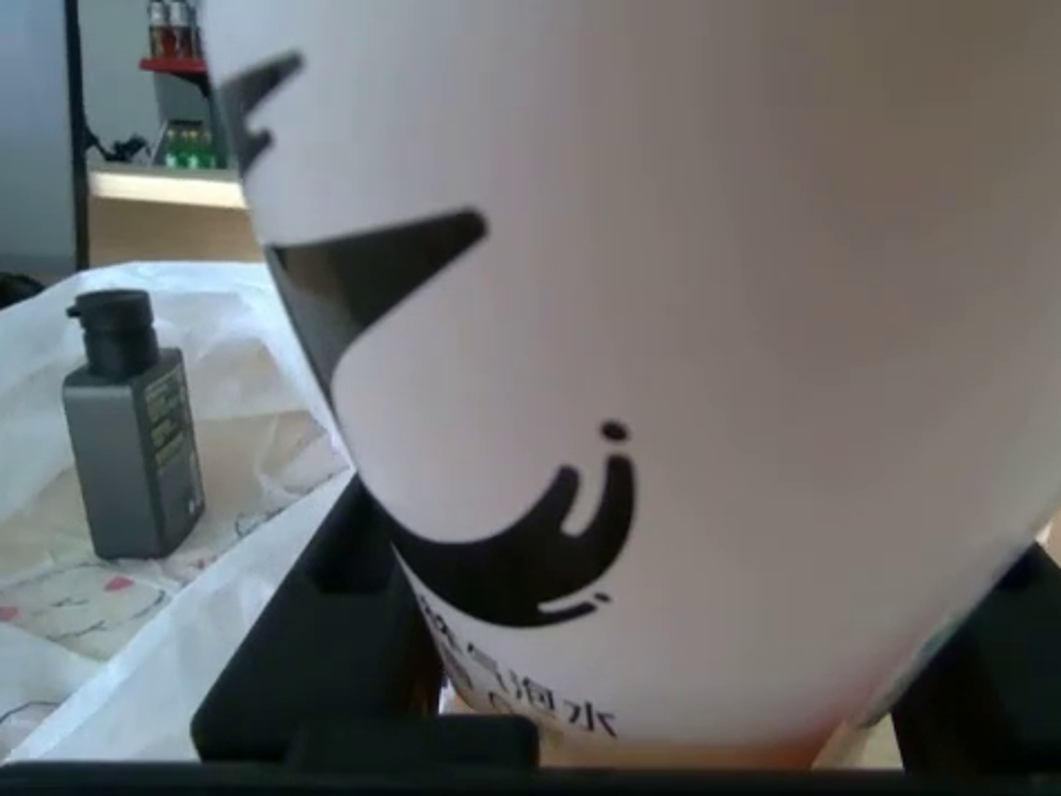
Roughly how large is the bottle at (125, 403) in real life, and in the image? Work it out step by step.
Real span ≈ 13.9 cm
Edge pixels: (108, 289), (150, 556)
Span in pixels = sqrt((150 - 108)^2 + (556 - 289)^2) = 270 px
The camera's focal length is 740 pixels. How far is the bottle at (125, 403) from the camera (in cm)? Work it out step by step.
Distance from the camera = focal length * real span / span in pixels = 740 * 13.9 / 270 = 38.1 cm
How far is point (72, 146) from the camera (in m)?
0.56
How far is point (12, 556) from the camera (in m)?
0.38
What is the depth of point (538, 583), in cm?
6.5
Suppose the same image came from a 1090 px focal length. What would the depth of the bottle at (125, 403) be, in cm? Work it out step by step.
Distance from the camera = focal length * real span / span in pixels = 1090 * 13.9 / 270 = 56.1 cm
